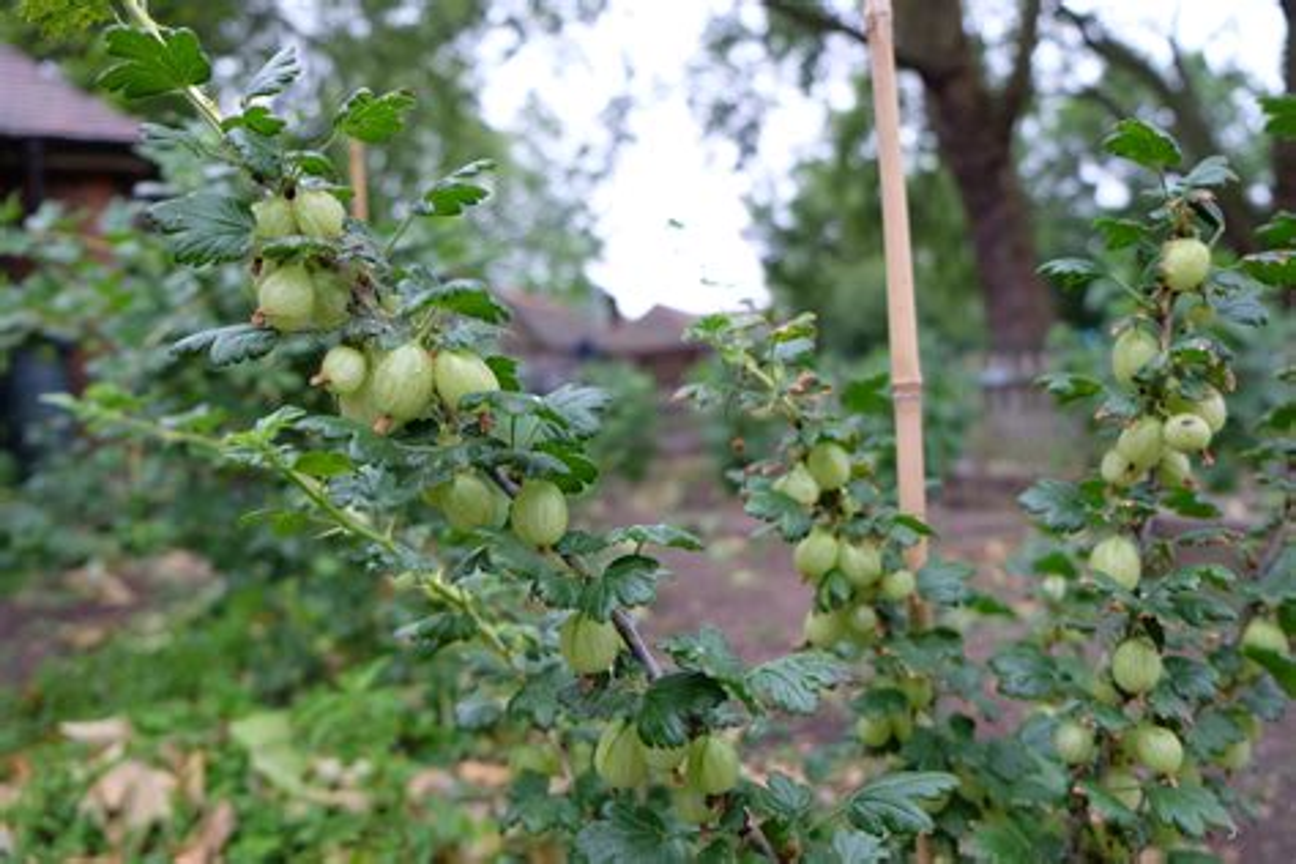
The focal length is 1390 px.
### Find which of pixel 365,378 and pixel 772,403 lies farther from the camera. Use a full sentence.
Measured from the camera, the farther of pixel 365,378 and pixel 772,403 is pixel 772,403.

### Now find how far the unripe berry at 403,384 is from the green leaf at 898,802. Use a full sentence.
The actual distance between the green leaf at 898,802 and the unripe berry at 403,384 is close to 20.1 cm.

### I need to know: is the green leaf at 898,802 over 18 cm from the camera? True or false?
True

### does the camera sit more than 20 cm from the unripe berry at 403,384
True or false?
True

### Next, the distance between pixel 772,403 and pixel 365,378. Tell me briefly.
Straight-line distance, pixel 772,403 to pixel 365,378: 14.6 cm.

### distance from camera to pixel 397,403? Answer in a sentence.
The distance between the camera and pixel 397,403 comes out to 40.7 cm.

### Estimate the distance from the camera to pixel 1166,611. Tell me briefly.
Measured from the camera, pixel 1166,611 is 45.8 cm away.

